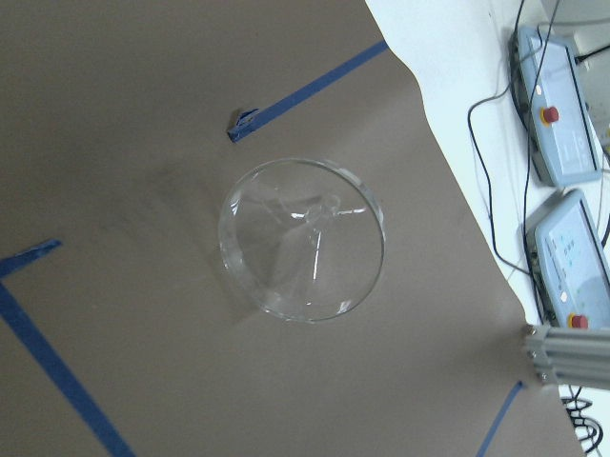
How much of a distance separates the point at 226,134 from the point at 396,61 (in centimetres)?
22.3

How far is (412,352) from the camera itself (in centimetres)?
41.3

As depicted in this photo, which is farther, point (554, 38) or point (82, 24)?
point (554, 38)

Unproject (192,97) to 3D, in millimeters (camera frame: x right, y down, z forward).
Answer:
(-82, -96, 320)

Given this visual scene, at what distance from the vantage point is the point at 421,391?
0.41 m

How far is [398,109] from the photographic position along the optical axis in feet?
1.47

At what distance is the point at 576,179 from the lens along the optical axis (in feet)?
2.76

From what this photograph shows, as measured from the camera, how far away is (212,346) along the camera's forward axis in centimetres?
30.2

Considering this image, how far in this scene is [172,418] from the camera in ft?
0.92

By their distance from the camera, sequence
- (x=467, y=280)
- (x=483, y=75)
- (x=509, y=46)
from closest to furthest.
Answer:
(x=467, y=280)
(x=483, y=75)
(x=509, y=46)

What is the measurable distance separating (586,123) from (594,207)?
6.95 inches

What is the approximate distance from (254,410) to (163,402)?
6.6 cm

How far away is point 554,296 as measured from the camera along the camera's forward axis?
2.420 feet

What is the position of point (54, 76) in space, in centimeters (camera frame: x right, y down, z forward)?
(-15.3, -9.4, 26.9)

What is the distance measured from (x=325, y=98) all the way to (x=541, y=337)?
36.9 cm

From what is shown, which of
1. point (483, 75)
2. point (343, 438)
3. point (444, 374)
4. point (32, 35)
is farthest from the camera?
point (483, 75)

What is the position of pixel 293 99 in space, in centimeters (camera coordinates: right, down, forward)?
(-1.0, -11.1, 37.4)

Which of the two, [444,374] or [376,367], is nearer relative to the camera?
[376,367]

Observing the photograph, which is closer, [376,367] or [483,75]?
[376,367]

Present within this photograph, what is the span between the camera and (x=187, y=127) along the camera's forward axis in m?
0.32

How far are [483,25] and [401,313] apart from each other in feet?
2.05

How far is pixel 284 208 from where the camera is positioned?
352mm

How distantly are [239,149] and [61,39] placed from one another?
13.3 cm
